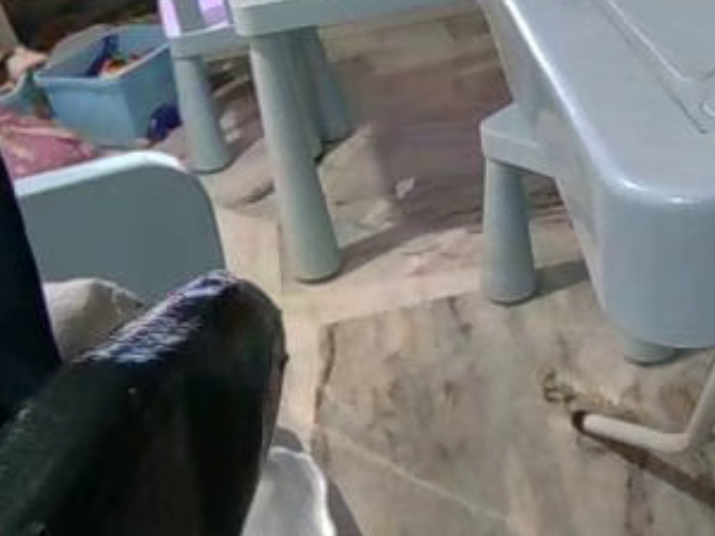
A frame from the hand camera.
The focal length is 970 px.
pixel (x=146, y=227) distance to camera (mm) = 546
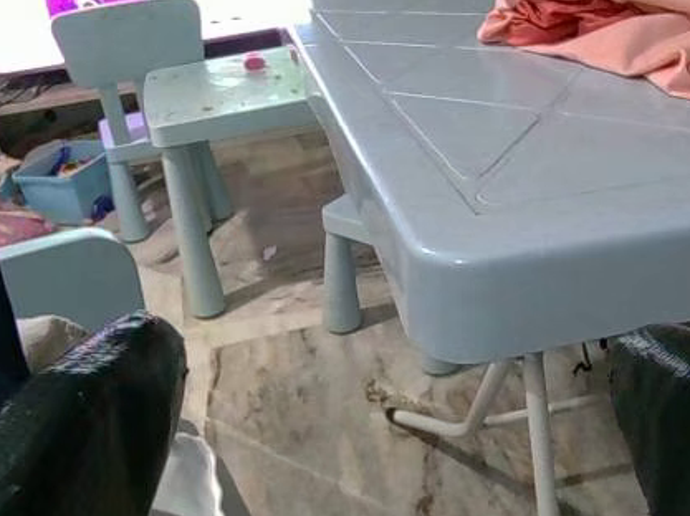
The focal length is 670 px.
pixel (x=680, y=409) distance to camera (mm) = 80
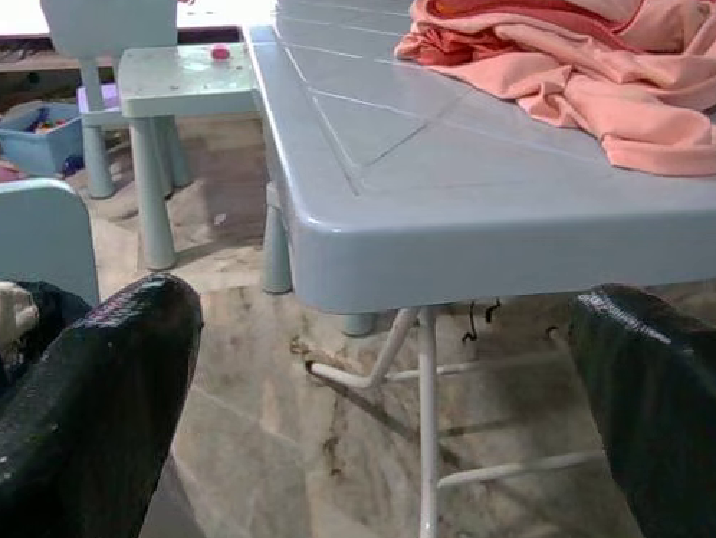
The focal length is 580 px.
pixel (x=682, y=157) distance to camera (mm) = 286
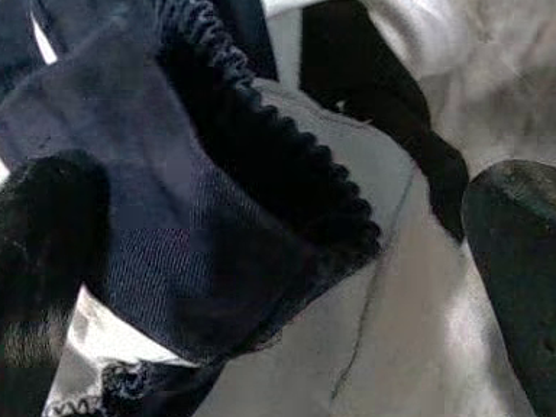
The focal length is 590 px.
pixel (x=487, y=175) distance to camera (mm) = 97
